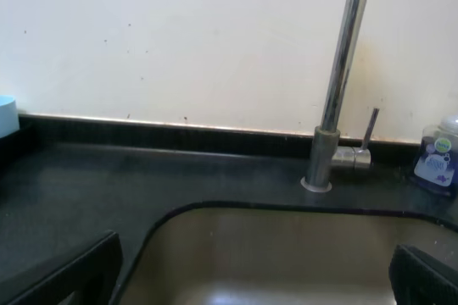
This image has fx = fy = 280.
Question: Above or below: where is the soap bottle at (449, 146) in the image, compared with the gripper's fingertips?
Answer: above

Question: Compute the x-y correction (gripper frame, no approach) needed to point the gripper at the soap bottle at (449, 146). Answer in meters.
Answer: right 0.291, down 0.112

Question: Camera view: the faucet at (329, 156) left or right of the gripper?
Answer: right

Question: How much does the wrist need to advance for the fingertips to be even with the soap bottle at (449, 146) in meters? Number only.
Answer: 0.313

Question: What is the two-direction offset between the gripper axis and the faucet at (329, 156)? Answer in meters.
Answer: right 0.100, down 0.114

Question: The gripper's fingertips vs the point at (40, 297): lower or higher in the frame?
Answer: higher

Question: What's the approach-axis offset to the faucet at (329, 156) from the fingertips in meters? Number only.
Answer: 0.282

